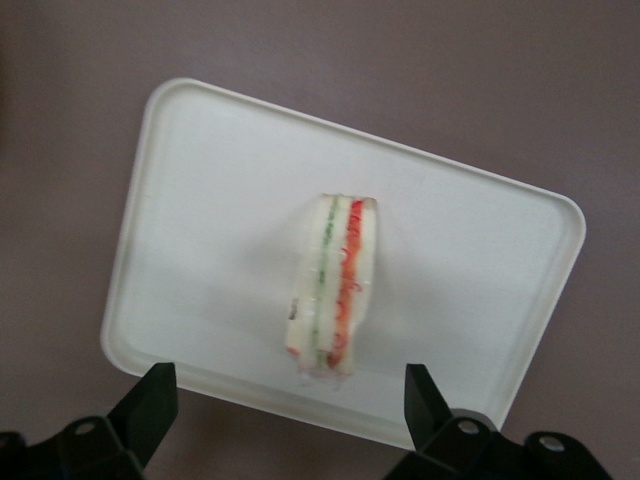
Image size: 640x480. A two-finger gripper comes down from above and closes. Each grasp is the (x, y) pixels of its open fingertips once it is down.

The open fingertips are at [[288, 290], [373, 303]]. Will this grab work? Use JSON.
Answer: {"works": true}

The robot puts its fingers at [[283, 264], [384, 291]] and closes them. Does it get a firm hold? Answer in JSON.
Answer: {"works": true}

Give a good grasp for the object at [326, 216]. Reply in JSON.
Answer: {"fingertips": [[286, 274], [380, 292]]}

